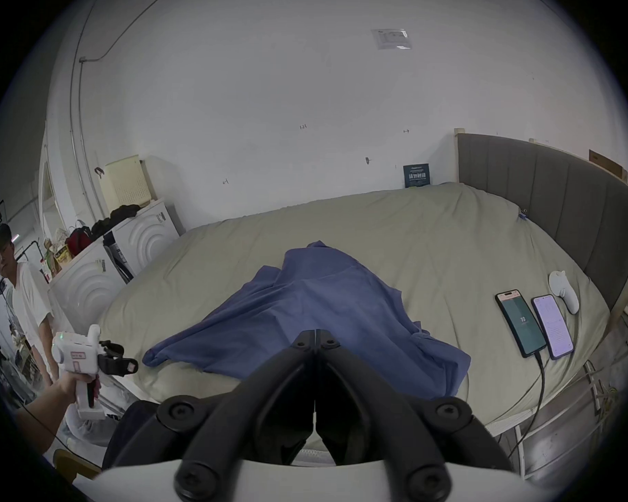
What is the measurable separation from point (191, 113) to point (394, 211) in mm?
1522

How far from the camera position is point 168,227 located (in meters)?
1.334

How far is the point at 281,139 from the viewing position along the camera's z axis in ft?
3.558

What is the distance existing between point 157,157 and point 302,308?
5.997ft

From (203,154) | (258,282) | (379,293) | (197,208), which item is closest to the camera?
(379,293)

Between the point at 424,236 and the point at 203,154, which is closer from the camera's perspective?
the point at 424,236

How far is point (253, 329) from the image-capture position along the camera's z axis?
374 mm

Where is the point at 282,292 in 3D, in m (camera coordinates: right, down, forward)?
(-0.071, 0.095, 0.436)

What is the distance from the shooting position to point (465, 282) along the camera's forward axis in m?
0.365

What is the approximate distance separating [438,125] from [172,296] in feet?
5.395

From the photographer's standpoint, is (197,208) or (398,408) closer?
(398,408)

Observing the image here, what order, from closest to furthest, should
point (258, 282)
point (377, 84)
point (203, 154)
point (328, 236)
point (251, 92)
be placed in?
point (258, 282) < point (328, 236) < point (377, 84) < point (251, 92) < point (203, 154)

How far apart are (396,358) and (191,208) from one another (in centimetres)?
174.9

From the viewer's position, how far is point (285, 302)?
0.411 meters

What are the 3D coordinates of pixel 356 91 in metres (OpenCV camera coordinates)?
(0.250, -0.933, 0.874)

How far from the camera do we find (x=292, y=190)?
4.120ft

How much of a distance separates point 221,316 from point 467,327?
53.1 cm

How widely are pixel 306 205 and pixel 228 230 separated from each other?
0.488 metres

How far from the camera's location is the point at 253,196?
131.4 cm

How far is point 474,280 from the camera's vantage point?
14.04 inches

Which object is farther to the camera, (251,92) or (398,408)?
(251,92)

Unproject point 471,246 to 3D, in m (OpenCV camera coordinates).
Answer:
(0.462, -0.014, 0.449)

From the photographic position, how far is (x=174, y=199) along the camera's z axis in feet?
4.628
